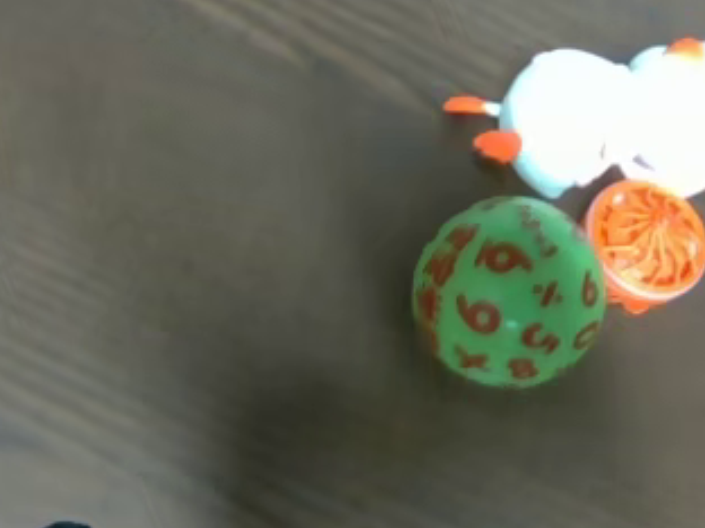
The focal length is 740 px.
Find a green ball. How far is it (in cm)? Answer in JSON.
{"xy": [509, 294], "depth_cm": 22.8}
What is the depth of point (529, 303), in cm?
22.8
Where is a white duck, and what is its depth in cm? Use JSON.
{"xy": [595, 113], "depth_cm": 27.6}
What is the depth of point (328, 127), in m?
0.306
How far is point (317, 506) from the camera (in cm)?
25.4
